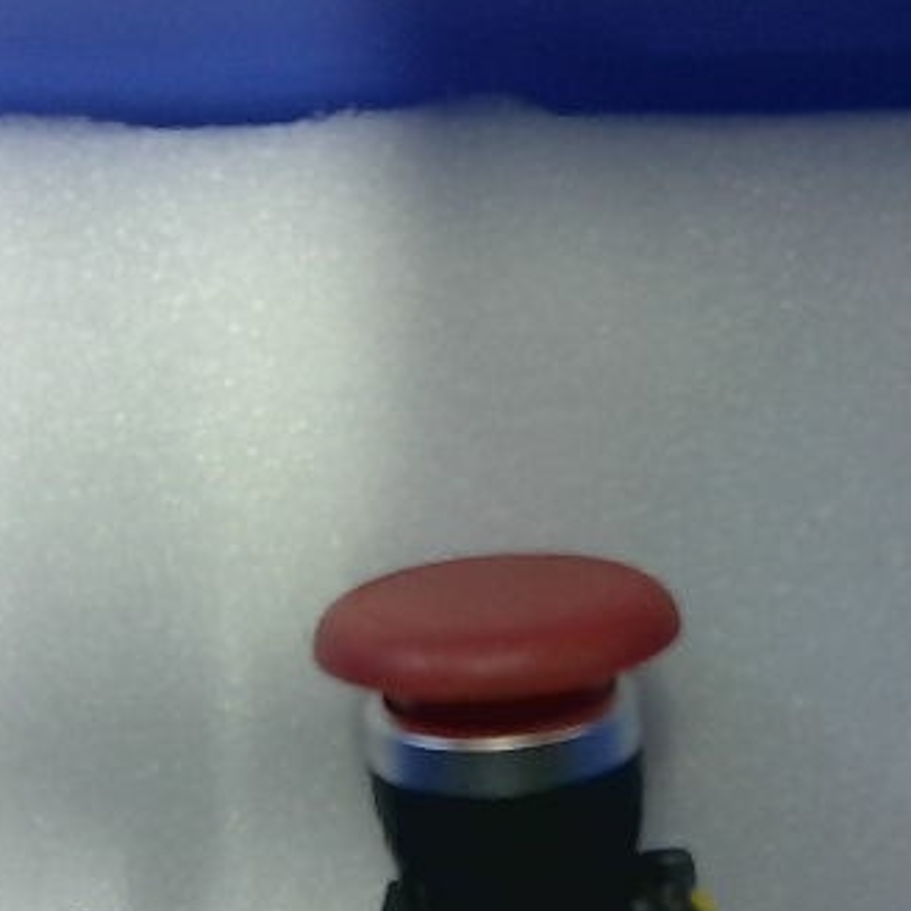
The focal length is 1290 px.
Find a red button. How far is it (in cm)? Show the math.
Position in the image: (476, 631)
Edge pixels: (318, 637), (673, 637)
Apparent span = 673 - 318 = 355 px
Physical span ~ 3.6 cm
Distance = focal length * physical span / apparent span = 1290 * 3.6 / 355 = 13.1 cm
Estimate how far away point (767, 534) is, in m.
0.15
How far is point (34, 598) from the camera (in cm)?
15.7
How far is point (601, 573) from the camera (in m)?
0.14
